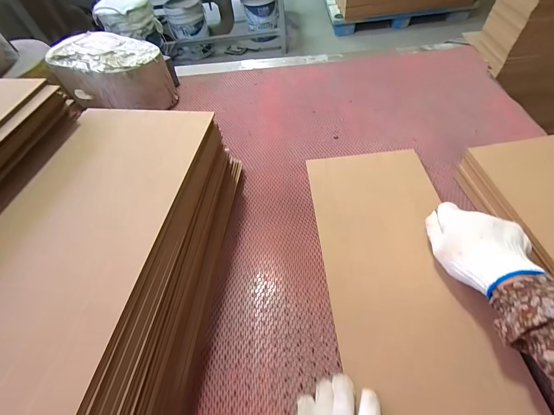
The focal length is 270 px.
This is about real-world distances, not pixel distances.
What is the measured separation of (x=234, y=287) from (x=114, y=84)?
1.688 feet

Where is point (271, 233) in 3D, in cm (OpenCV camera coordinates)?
(-1.0, 4.4, 45.5)

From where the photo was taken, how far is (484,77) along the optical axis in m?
0.624

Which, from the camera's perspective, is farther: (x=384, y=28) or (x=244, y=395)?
(x=384, y=28)

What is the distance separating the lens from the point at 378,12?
199.0cm

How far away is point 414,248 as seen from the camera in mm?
397

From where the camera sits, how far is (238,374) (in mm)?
338

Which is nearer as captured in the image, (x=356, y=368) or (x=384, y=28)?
(x=356, y=368)

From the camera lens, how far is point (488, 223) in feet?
1.072

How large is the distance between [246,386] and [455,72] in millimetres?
781

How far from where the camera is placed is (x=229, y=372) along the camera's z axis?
0.340 m

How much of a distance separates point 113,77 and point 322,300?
609 millimetres

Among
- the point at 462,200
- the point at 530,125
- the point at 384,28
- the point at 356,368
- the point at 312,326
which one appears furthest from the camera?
the point at 384,28

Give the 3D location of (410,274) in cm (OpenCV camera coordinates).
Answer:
(18.4, 9.2, 37.6)

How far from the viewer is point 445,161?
49.4cm

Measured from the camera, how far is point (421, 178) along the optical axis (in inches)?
18.07

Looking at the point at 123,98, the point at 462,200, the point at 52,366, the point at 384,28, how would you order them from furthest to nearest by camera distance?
the point at 384,28 → the point at 123,98 → the point at 462,200 → the point at 52,366

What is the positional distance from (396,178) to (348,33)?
6.812 feet

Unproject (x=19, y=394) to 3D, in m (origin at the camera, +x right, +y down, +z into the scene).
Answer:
(-0.226, 0.165, 0.239)

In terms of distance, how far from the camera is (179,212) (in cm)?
30.0

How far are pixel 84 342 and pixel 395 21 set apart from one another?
8.439 ft

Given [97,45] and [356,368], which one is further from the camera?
[97,45]

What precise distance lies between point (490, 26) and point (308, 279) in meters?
1.175
